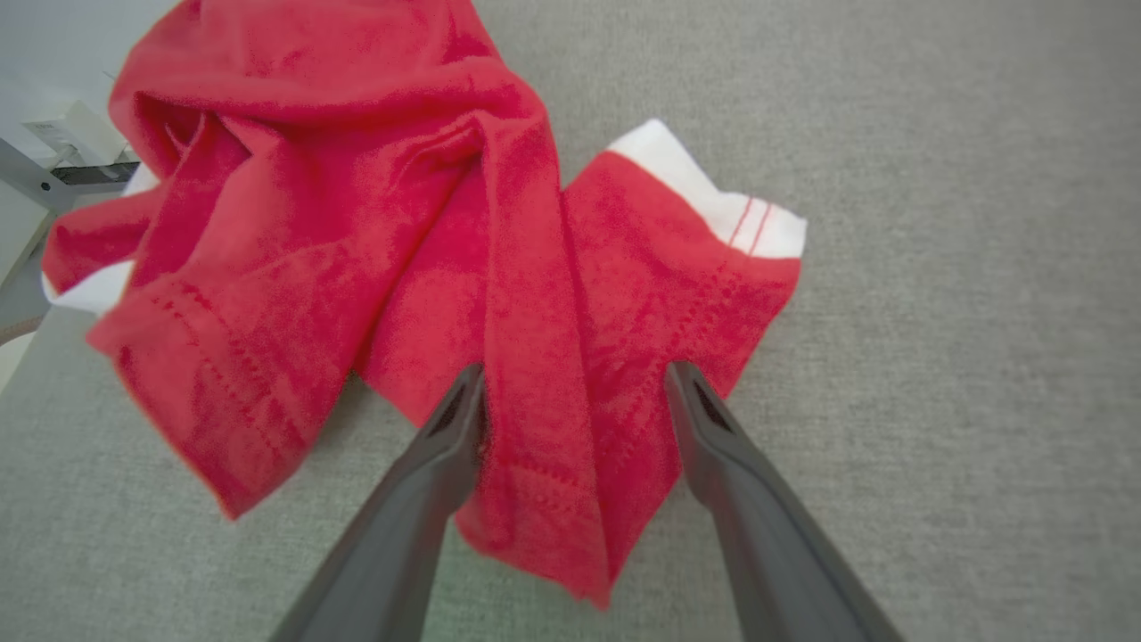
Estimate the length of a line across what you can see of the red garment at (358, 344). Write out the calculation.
Actual size: about 11.4 cm
Edge pixels: (273, 490), (517, 78)
Apparent size = sqrt((517 - 273)^2 + (490 - 78)^2) = 479 px
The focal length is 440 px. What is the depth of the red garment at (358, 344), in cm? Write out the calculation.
Distance = focal length * actual size / apparent size = 440 * 11.4 / 479 = 10.5 cm
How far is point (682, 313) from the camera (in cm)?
9.9
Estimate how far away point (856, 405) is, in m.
0.099
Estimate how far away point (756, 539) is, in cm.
6.3
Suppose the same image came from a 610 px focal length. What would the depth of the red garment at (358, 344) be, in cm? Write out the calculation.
Distance = focal length * actual size / apparent size = 610 * 11.4 / 479 = 14.5 cm
